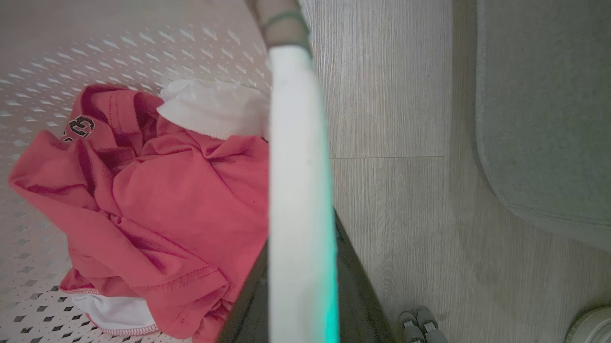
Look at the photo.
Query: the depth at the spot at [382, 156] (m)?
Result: roughly 0.370 m
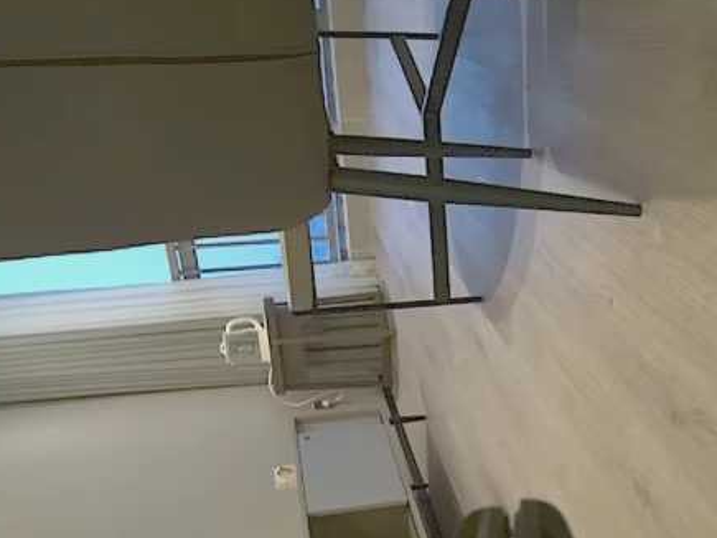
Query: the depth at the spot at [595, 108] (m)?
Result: roughly 1.232 m
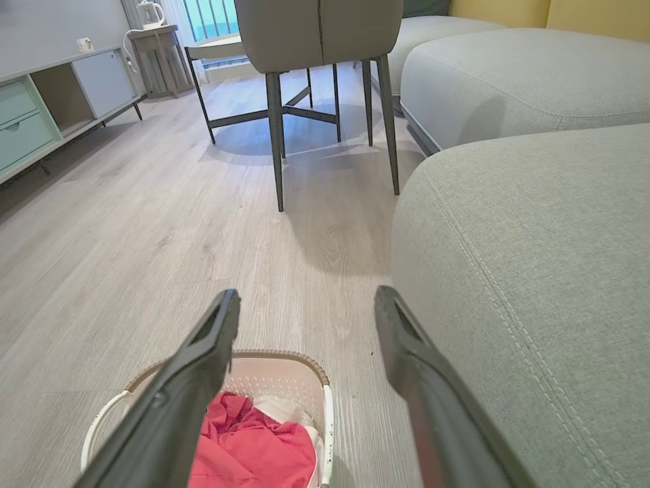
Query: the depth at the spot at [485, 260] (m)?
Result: roughly 0.320 m
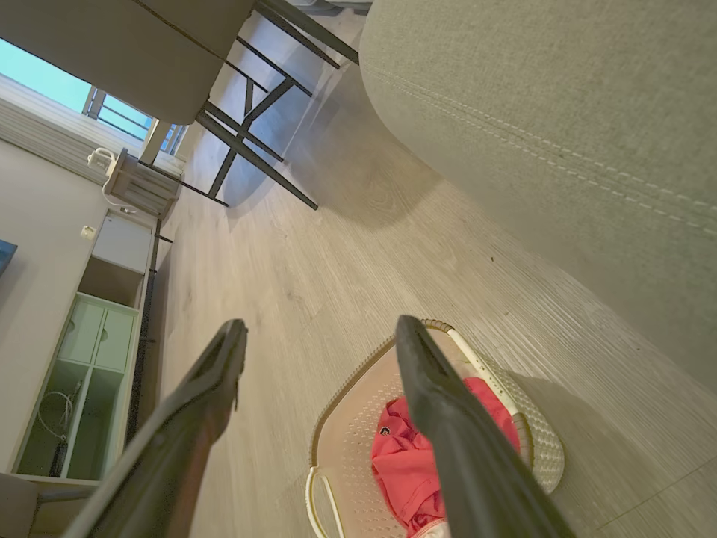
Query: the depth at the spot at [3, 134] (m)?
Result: roughly 2.820 m
